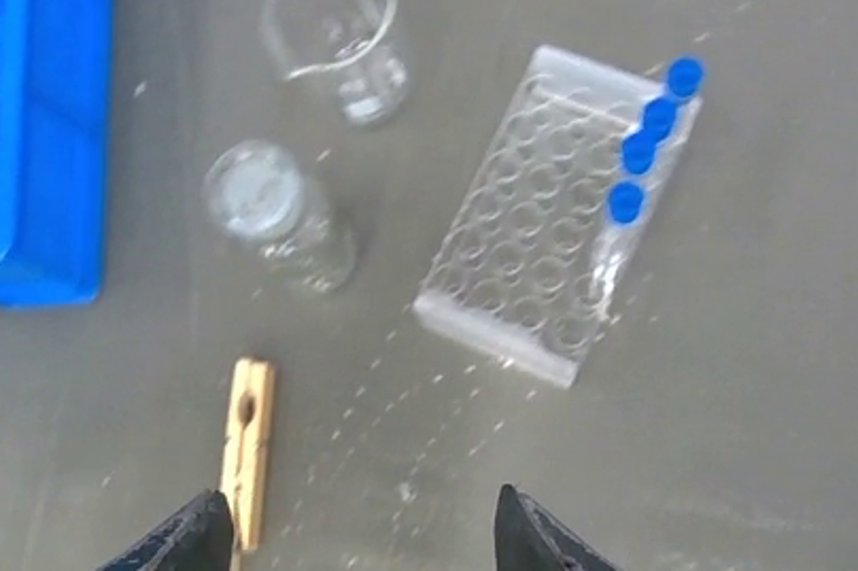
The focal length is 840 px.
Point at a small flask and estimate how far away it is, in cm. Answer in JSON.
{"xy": [264, 198], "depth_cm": 33.0}
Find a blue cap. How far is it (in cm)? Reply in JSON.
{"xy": [689, 71], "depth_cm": 30.4}
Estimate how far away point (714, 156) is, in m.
0.39
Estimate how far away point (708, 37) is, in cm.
39.4
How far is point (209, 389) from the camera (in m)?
0.42
